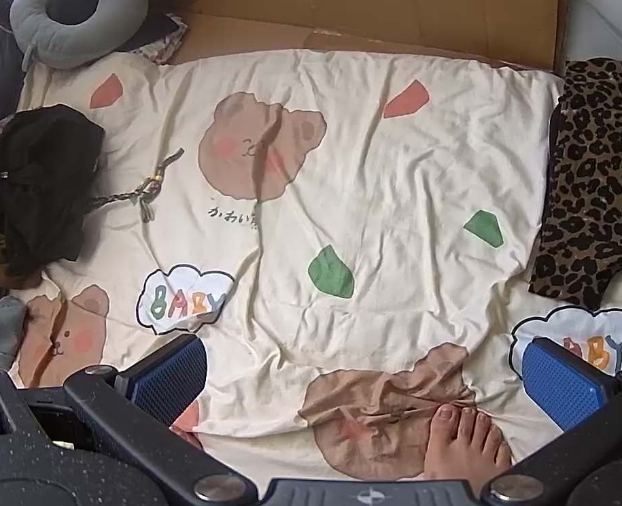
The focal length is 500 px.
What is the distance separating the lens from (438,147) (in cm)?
70.0

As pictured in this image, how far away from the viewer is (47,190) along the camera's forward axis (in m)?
0.73

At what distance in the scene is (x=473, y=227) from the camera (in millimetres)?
640

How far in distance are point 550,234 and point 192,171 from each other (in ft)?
1.78

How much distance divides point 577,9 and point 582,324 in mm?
454

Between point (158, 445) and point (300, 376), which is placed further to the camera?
point (300, 376)

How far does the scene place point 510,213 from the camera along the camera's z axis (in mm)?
628

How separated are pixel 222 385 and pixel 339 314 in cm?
18.1

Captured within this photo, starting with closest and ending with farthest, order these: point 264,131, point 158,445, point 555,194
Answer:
point 158,445 → point 555,194 → point 264,131

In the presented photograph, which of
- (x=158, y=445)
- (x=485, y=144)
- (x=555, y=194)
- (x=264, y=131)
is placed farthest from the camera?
(x=264, y=131)

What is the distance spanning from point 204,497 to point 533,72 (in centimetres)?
79.8

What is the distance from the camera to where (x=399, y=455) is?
558 mm

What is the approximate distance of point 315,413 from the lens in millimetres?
600

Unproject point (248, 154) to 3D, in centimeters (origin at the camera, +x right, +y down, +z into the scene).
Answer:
(-9.9, -15.2, 77.1)

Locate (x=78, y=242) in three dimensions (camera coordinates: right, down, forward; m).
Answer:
(-0.379, -0.013, 0.761)

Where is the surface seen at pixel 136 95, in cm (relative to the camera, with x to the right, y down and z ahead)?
(-33.0, -28.4, 86.8)

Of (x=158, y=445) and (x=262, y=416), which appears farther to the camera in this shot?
(x=262, y=416)

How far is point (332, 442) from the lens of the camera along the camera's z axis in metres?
0.59

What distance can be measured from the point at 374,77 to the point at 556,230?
1.267ft

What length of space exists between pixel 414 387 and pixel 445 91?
17.63 inches

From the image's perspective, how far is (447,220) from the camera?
2.142ft

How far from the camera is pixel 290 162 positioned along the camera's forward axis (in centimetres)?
75.3

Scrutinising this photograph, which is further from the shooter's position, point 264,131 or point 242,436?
point 264,131
